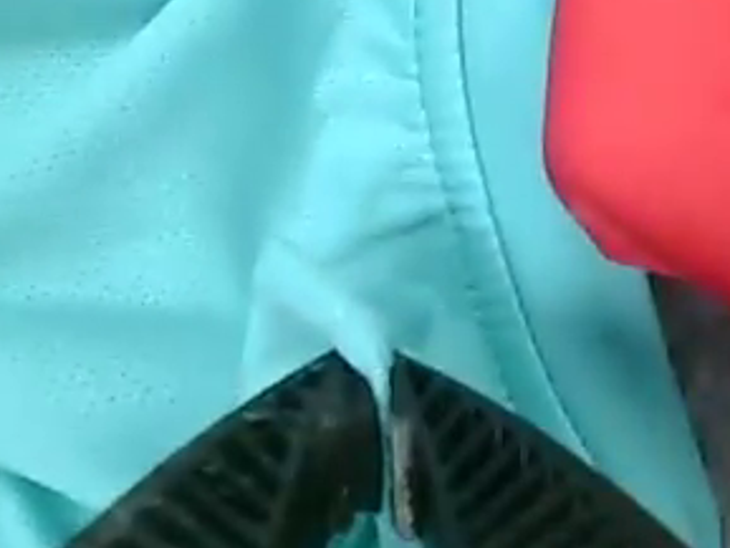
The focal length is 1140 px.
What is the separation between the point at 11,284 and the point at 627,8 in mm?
89

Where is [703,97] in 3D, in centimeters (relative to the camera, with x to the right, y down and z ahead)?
(3.5, -1.8, 11.4)

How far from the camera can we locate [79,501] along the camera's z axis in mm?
152

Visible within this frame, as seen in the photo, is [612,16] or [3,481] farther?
[3,481]

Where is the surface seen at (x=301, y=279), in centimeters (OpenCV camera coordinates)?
(-0.8, 0.1, 15.6)

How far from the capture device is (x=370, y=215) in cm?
15.8

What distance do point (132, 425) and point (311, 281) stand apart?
30mm

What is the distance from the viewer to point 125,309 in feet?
0.517

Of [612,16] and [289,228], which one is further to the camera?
[289,228]

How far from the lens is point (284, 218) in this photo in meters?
0.160

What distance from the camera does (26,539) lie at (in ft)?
0.504

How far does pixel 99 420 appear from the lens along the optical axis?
15.4cm

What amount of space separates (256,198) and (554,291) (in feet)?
0.143

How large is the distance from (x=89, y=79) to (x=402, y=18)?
4.3 centimetres

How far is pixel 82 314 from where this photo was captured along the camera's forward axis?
0.157 meters

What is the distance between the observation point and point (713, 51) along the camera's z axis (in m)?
0.116

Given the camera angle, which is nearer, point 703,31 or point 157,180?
point 703,31

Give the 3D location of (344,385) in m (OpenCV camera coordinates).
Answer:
(-0.002, 0.013, 0.131)

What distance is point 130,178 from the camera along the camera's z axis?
0.518 feet

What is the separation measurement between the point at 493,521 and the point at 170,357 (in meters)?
0.064
